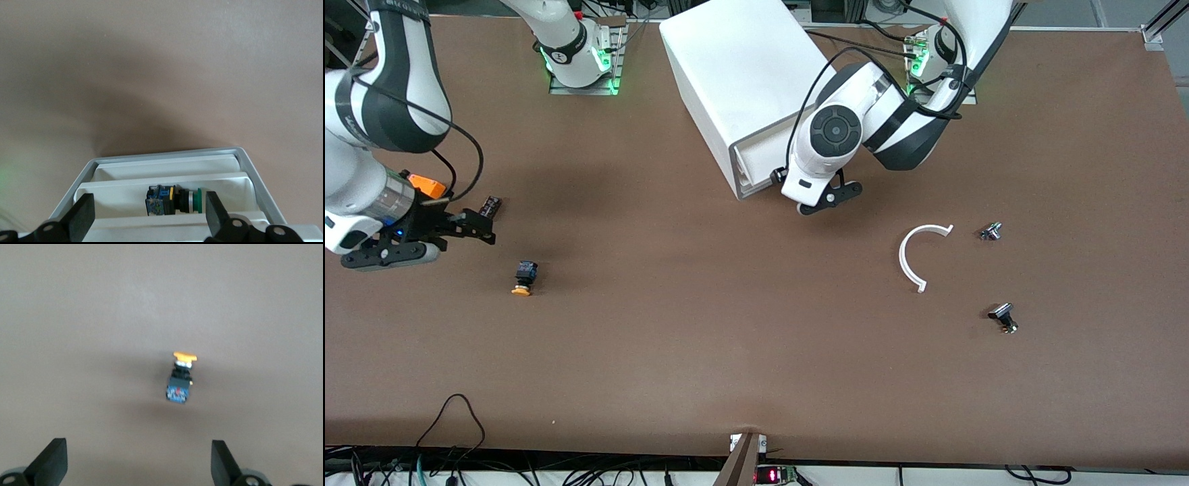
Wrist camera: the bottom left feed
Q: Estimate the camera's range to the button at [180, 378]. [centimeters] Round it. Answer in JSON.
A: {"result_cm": 40}
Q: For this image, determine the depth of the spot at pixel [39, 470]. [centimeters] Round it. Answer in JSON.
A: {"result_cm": 12}
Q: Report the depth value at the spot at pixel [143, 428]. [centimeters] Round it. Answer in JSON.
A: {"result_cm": 44}
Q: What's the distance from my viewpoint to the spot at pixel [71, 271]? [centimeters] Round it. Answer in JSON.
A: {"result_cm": 41}
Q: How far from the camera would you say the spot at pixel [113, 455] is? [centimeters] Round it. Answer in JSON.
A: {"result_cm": 45}
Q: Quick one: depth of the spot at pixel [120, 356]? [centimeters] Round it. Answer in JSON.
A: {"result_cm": 43}
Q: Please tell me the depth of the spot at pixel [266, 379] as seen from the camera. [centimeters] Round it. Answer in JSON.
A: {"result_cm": 42}
